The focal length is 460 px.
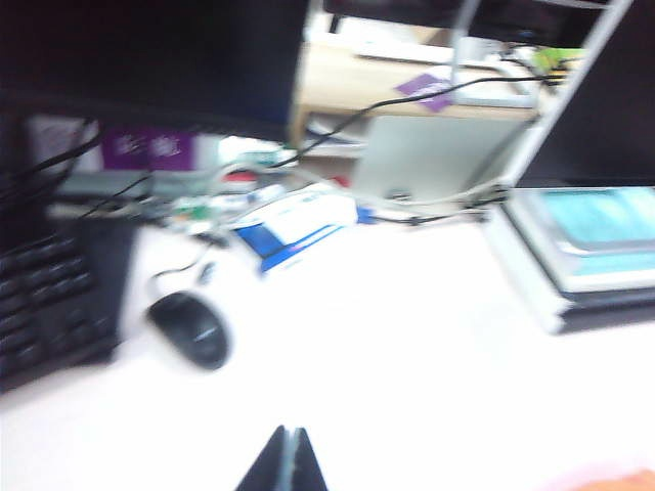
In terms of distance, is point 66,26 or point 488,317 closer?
point 66,26

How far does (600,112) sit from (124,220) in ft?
1.89

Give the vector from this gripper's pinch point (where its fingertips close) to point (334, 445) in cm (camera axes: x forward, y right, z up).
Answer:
(38.8, 0.7, -16.8)

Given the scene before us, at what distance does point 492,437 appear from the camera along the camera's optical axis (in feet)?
1.73

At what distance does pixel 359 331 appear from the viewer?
0.59m

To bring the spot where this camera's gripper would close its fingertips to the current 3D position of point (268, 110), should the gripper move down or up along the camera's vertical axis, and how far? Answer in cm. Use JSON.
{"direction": "up", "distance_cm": 14.4}

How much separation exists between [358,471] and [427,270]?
31.1 cm

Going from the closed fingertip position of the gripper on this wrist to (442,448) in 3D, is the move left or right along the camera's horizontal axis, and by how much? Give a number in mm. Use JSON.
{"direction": "right", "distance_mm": 124}

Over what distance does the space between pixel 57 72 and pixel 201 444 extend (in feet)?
1.14

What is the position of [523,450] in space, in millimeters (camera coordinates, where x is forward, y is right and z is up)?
(525, 210, -229)

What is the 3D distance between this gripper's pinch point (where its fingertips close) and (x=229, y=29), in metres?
0.29

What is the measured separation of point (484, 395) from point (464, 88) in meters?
0.51

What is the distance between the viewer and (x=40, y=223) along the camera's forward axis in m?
0.52

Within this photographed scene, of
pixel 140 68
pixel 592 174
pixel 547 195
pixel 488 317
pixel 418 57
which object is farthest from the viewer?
pixel 418 57

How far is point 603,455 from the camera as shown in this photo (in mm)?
541

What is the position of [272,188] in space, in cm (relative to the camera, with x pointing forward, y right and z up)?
(70.5, -9.7, 8.8)

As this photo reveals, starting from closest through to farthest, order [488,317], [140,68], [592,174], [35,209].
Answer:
[140,68] → [35,209] → [592,174] → [488,317]

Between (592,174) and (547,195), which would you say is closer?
(592,174)

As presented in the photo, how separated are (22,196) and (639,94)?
0.66 meters

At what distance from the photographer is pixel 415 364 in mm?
571

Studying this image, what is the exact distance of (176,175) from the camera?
606 mm

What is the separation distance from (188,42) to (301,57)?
0.08m

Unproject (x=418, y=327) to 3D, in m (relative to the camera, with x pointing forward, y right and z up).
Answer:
(0.611, 0.108, -0.107)

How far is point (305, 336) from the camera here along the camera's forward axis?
56.6 cm

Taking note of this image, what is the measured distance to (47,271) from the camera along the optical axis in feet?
1.59

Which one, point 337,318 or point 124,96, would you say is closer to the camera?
point 124,96

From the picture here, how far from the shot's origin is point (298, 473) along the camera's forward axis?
82 mm
